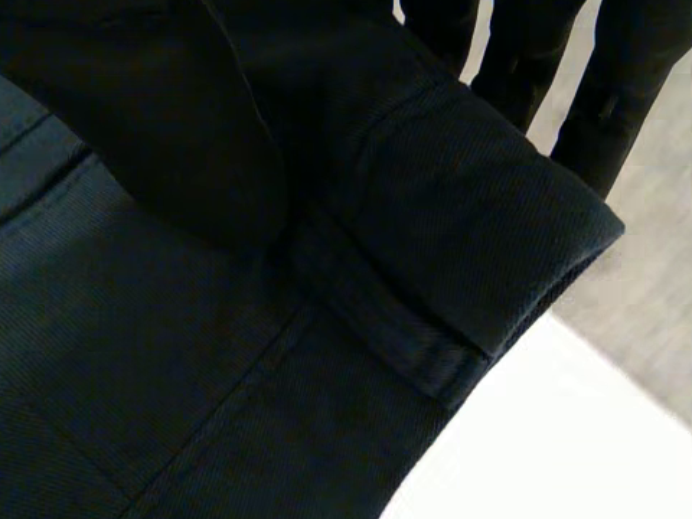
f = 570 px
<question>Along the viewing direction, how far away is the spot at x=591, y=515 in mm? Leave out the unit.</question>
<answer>291</answer>
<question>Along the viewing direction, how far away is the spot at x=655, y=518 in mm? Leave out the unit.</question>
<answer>325</answer>
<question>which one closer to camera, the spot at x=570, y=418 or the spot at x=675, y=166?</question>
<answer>spot at x=570, y=418</answer>
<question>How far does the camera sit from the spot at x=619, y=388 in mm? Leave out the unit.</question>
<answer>485</answer>
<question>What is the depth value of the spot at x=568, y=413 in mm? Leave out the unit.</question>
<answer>379</answer>
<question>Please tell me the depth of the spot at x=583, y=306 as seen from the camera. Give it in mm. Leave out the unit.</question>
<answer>534</answer>
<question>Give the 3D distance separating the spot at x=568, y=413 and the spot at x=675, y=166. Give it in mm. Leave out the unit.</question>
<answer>251</answer>
